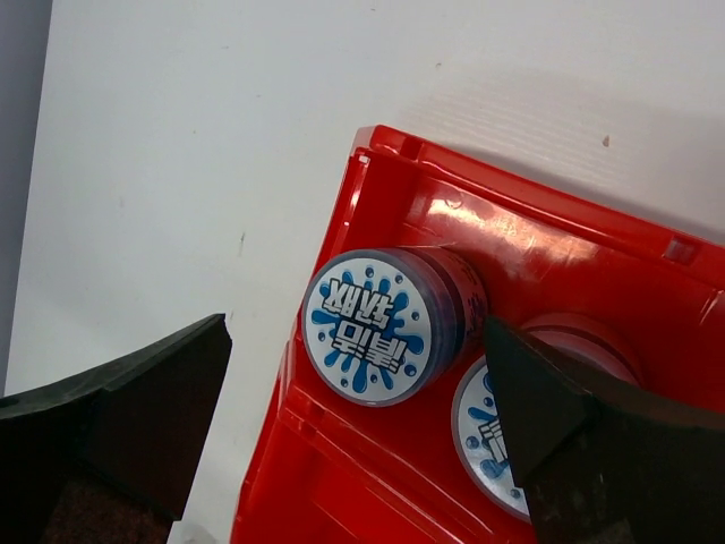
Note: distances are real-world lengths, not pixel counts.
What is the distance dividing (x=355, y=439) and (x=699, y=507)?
5.34 inches

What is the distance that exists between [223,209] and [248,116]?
6.6 cm

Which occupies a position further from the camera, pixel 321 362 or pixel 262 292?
pixel 262 292

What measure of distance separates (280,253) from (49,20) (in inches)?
15.31

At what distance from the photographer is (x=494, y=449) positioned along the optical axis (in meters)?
0.154

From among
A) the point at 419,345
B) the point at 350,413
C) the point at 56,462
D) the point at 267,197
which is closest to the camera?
the point at 56,462

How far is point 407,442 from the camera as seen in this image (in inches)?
6.88

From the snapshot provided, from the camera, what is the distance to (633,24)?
0.611 ft

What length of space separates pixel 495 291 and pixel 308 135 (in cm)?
14.6

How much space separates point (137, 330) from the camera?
0.369 meters

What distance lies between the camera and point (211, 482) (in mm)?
336

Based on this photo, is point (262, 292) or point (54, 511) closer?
point (54, 511)

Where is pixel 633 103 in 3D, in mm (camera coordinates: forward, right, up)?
(188, 111, 70)

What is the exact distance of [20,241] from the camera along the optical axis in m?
0.490

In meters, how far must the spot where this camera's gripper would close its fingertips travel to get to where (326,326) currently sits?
0.035

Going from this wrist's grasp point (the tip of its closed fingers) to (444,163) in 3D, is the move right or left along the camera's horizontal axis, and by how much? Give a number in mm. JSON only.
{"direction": "right", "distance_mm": 30}

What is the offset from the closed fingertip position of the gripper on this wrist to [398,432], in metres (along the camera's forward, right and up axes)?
(0.030, 0.016, -0.047)

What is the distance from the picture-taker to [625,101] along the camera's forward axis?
189 millimetres

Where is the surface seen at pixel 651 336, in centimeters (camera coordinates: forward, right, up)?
(18.7, 11.8, -2.8)

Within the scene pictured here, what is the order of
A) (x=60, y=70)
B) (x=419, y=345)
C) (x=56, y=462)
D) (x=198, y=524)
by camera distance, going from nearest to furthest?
(x=56, y=462)
(x=419, y=345)
(x=198, y=524)
(x=60, y=70)

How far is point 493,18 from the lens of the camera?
21.4 centimetres

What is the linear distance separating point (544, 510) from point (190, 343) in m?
0.096

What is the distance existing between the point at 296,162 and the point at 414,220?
0.090 metres

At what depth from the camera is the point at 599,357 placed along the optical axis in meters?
0.147

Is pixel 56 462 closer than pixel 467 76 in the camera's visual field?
Yes

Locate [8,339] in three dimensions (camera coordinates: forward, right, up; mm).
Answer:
(499, -414, -80)

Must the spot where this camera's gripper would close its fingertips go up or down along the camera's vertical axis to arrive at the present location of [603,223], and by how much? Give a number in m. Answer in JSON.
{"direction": "up", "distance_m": 0.032}
